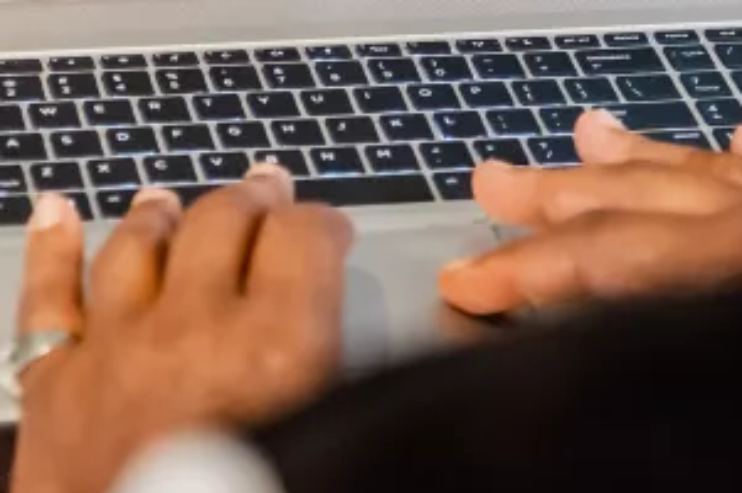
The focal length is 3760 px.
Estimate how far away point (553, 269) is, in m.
1.182
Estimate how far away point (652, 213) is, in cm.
120.2
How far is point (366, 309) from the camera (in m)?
1.224
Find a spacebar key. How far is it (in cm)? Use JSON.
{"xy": [366, 191], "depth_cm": 126.5}
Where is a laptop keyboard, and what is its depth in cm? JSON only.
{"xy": [375, 112], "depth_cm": 129.9}
